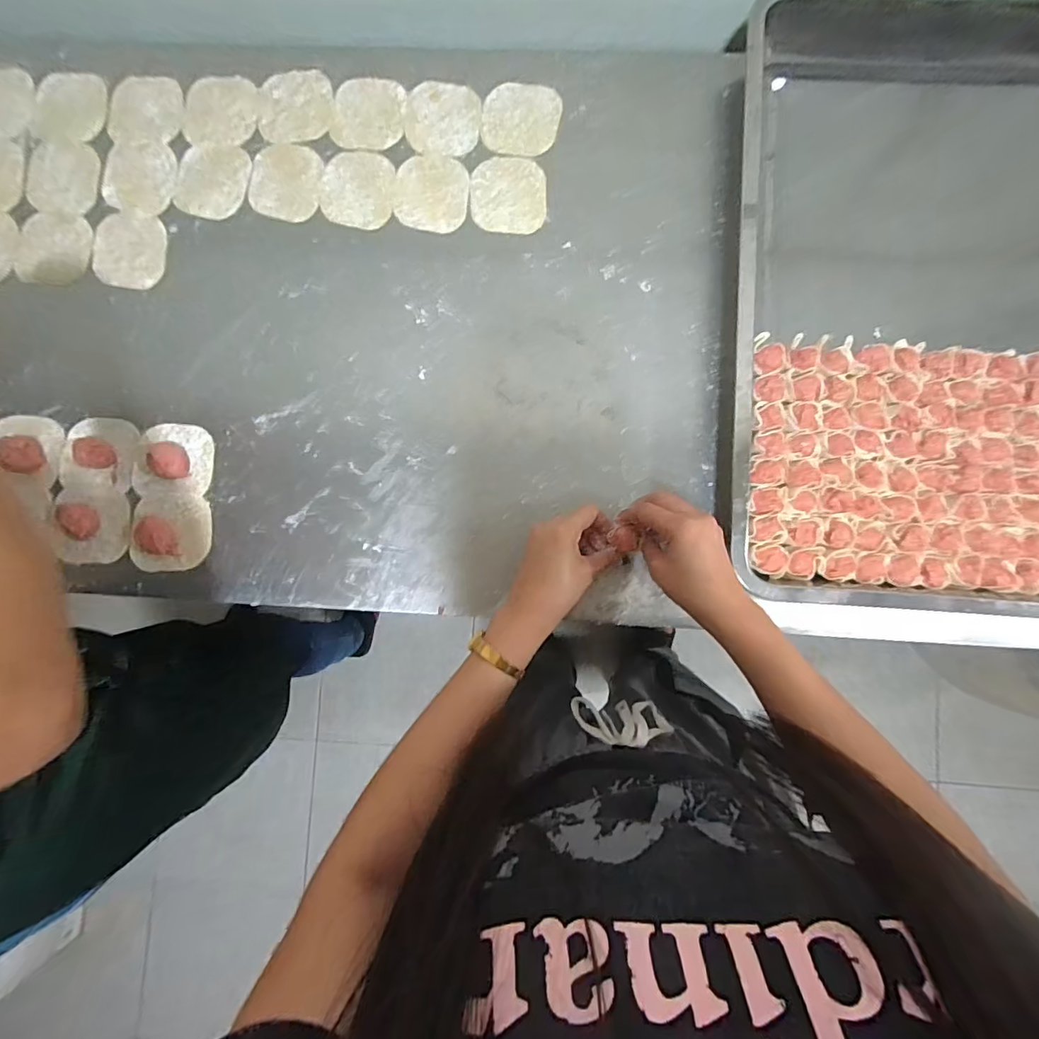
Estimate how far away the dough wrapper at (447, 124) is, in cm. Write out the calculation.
Edges: (404, 119), (480, 119)
Physical size ≈ 8.2 cm
Apparent size = 480 − 404 = 76 px
Focal length ≈ 480 px
Distance from the camera = focal length × physical size ÷ apparent size = 480 × 8.2 ÷ 76 = 51.8 cm
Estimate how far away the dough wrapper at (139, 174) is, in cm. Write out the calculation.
Edges: (102, 179), (176, 179)
Physical size ≈ 8.0 cm
Apparent size = 176 − 102 = 74 px
Distance from the camera = focal length × physical size ÷ apparent size = 480 × 8.0 ÷ 74 = 51.9 cm
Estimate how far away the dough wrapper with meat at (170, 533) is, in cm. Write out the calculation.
Edges: (130, 533), (213, 533)
Physical size ≈ 8.4 cm
Apparent size = 213 − 130 = 83 px
Distance from the camera = focal length × physical size ÷ apparent size = 480 × 8.4 ÷ 83 = 48.6 cm
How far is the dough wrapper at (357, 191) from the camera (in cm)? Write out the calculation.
Edges: (358, 151), (358, 229)
Physical size ≈ 8.4 cm
Apparent size = 229 − 151 = 78 px
Distance from the camera = focal length × physical size ÷ apparent size = 480 × 8.4 ÷ 78 = 51.7 cm
